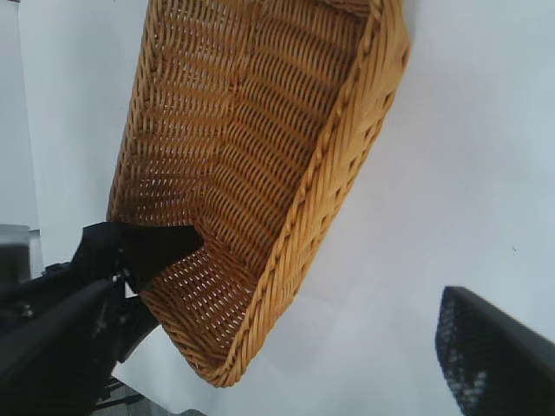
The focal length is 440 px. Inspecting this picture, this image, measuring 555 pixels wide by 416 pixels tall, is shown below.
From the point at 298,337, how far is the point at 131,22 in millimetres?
369

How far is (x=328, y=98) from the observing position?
30.9 centimetres

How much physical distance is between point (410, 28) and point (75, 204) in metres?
0.52

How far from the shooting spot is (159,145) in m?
0.35

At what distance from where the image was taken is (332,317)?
1.074ft

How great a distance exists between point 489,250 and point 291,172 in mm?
148

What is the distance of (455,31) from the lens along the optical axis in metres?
0.25

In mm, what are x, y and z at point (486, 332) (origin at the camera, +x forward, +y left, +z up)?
(97, -44, -29)

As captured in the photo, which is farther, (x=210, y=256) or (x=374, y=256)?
(x=210, y=256)

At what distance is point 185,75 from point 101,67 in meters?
0.24

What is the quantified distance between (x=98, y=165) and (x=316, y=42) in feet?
1.20

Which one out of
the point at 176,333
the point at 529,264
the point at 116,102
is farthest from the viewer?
the point at 116,102

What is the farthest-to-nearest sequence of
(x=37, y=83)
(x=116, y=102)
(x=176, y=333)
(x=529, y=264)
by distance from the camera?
(x=37, y=83)
(x=116, y=102)
(x=176, y=333)
(x=529, y=264)

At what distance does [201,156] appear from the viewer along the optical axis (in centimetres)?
38.1

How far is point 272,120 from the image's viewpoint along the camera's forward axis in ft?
1.14

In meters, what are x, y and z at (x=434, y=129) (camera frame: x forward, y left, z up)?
(0.264, -0.090, 0.041)

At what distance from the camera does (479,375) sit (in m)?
0.10

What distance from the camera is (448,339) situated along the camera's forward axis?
0.375 ft

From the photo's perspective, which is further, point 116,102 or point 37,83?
point 37,83

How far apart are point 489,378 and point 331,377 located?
10.26 inches

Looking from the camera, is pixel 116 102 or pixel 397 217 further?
pixel 116 102

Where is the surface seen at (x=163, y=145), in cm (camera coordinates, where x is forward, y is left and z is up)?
(35.5, 9.6, 4.3)

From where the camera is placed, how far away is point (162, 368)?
0.51 m
